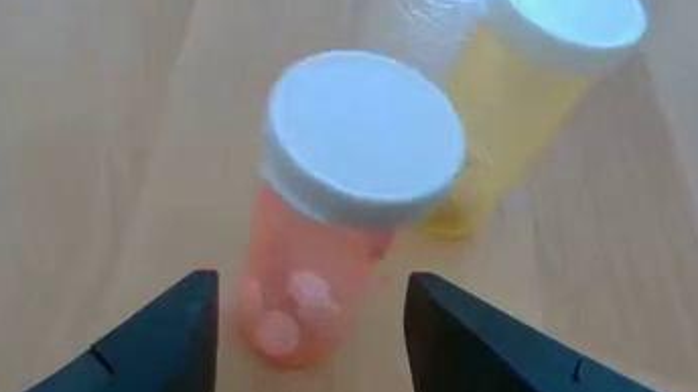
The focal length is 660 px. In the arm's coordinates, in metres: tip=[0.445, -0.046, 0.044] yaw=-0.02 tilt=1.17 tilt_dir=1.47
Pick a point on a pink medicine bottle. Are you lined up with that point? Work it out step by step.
Pink medicine bottle: at (308, 272)
Where the gripper would land if lowered straight down: (315, 307)
Gap right in the picture ~ -0.003 m
Gap up in the picture ~ 0.000 m
Picture right, in the arm's axes = (cos(yaw), sin(yaw)) = (cos(-0.02), sin(-0.02)) = (1.000, -0.020)
Picture up, in the arm's axes = (-sin(yaw), cos(yaw)) = (0.020, 1.000)
Move = gap right * picture right + gap up * picture up = -0.003 * (1.000, -0.020) + 0.000 * (0.020, 1.000) = (-0.003, 0.000) m
Goal = tip + move = (0.445, -0.046) + (-0.003, 0.000) = (0.442, -0.046) m
Distance to move = sqrt((-0.003)**2 + 0.000**2) = 0.003 m
Lined up (within 0.02 m)? 0.003 < 0.02, so yes
